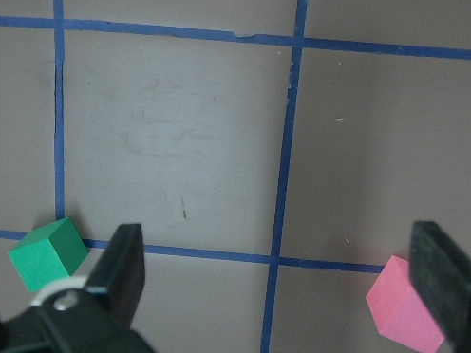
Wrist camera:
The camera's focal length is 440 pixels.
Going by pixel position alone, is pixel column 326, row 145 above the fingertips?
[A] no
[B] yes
[B] yes
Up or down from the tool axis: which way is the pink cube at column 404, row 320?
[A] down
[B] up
[A] down
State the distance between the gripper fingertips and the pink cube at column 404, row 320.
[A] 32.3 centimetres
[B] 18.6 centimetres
[A] 32.3 centimetres
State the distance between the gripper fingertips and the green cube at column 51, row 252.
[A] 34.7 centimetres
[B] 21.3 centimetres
[A] 34.7 centimetres
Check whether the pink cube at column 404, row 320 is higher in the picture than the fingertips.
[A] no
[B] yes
[A] no
